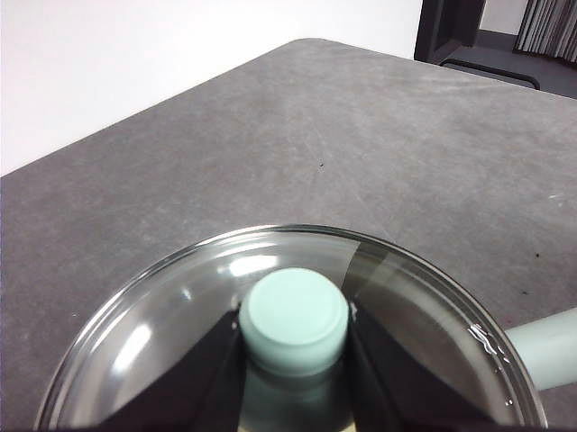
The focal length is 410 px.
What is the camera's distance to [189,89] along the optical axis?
0.65 metres

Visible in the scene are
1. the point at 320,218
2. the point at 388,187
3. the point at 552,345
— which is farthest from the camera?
the point at 388,187

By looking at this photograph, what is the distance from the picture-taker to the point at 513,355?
148 mm

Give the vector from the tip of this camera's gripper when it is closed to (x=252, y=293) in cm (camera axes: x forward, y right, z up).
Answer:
(-1.2, -1.3, 0.9)

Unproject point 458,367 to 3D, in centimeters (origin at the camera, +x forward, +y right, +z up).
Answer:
(15.7, 6.2, -5.8)

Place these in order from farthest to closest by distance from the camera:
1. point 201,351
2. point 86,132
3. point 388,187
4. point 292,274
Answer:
1. point 86,132
2. point 388,187
3. point 292,274
4. point 201,351

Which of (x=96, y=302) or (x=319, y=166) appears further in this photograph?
(x=319, y=166)

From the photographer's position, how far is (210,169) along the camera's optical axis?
0.49 meters

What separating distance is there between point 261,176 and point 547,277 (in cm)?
30.4

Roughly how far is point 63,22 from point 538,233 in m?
0.56

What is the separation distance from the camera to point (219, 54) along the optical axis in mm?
679

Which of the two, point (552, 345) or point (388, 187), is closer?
point (552, 345)

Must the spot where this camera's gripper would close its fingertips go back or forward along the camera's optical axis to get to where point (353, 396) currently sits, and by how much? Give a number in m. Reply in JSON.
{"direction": "back", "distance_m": 0.027}

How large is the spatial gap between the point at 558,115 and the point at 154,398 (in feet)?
2.20

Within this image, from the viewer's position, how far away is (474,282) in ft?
1.18

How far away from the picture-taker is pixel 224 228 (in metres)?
0.41

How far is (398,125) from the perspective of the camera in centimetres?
56.3

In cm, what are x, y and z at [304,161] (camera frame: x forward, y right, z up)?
(50.2, 1.1, 6.8)

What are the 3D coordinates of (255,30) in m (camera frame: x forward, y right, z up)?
(0.722, -0.070, 0.328)

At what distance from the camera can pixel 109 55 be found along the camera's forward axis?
0.53m

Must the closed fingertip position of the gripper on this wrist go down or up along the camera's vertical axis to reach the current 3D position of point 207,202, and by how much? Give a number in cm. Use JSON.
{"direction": "up", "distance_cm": 4.5}

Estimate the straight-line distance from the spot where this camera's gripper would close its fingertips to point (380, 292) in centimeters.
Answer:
6.3

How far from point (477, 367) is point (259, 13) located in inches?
27.75

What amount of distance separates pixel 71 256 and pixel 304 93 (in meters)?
0.41

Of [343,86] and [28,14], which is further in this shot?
[343,86]

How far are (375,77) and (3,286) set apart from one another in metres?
0.58

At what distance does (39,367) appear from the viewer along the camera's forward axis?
0.30 m
